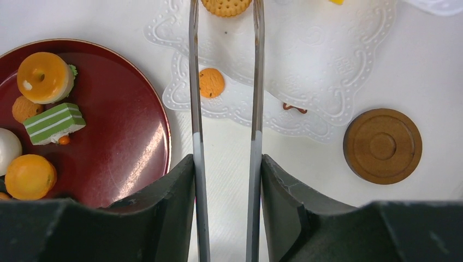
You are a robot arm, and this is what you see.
> From the camera's view, to catch the green striped cake at (60, 121) before it topples sideways into the small chip cookie at (211, 77), put the support on its right or left side?
right
> Would turning the camera left swing it toward or away from the green striped cake at (60, 121)?
toward
> If you swept your eyes up from the bottom edge of the picture, which of the small chip cookie at (211, 77) or the green striped cake at (60, 121) would you come to first?
the green striped cake
> If this photo were rotated 90 degrees counterclockwise, would the small chip cookie at (211, 77) end up above or below the orange donut at (45, 76)?
above
